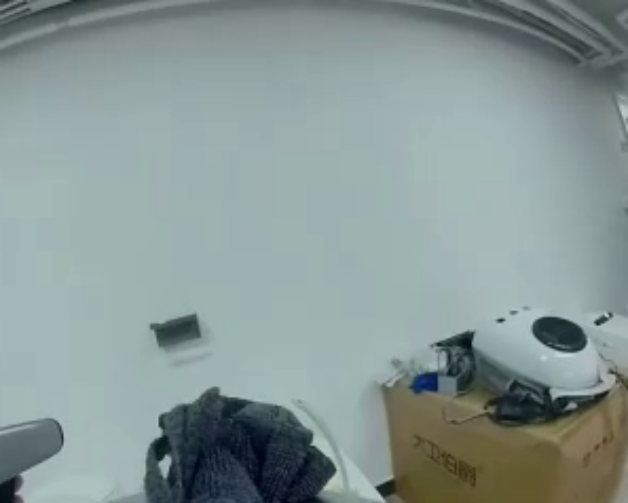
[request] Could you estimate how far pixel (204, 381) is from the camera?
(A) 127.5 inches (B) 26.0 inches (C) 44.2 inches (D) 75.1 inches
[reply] (C)
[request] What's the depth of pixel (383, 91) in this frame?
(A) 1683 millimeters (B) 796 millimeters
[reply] (A)
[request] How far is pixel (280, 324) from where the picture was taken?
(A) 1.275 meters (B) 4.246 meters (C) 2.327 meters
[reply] (A)
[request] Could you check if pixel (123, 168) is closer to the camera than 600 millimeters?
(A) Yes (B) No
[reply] (B)
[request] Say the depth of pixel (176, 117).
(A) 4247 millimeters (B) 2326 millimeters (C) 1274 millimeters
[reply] (C)
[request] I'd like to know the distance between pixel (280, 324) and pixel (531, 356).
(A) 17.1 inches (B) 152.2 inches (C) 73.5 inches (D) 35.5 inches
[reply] (D)
